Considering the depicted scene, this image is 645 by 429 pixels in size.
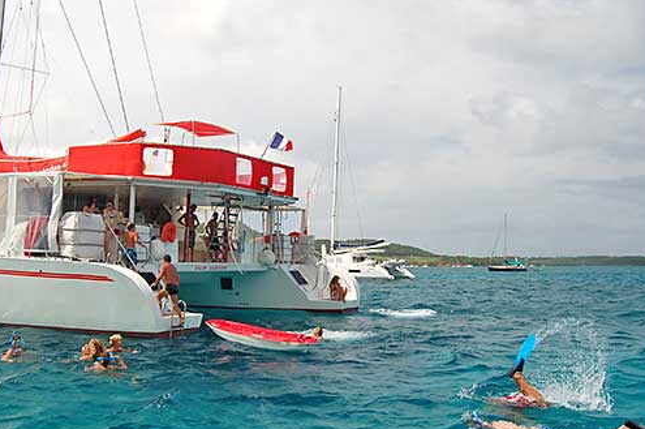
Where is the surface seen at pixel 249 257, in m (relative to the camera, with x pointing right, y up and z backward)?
(-2.34, -1.38, -20.61)

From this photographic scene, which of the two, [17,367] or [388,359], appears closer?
[17,367]

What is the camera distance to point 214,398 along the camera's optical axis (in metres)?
9.78

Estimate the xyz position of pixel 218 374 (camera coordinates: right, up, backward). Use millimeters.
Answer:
(-1855, -2848, -11429)

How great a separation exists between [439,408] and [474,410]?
496 mm

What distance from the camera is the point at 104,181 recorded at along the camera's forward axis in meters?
17.3

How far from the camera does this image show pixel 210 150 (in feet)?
57.9

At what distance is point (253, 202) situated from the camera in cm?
2196

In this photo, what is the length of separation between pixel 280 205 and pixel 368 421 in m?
14.5

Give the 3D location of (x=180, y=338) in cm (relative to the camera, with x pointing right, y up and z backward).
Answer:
(-326, -284, -1470)

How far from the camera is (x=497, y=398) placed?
1007cm

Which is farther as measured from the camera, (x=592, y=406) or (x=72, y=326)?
(x=72, y=326)

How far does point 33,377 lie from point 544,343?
12.6 m

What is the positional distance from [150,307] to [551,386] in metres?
8.11

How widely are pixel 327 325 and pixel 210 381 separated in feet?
27.5

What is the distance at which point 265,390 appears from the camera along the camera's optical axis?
10.5m

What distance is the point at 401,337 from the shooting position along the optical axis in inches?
679

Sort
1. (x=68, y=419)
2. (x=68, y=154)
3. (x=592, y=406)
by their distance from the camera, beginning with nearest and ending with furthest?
1. (x=68, y=419)
2. (x=592, y=406)
3. (x=68, y=154)

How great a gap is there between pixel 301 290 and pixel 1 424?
45.2 feet

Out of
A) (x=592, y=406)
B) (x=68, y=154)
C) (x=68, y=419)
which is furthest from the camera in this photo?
(x=68, y=154)

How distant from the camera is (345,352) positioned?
1430 cm

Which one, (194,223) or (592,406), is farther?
(194,223)

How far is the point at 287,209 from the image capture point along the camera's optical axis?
76.1 feet
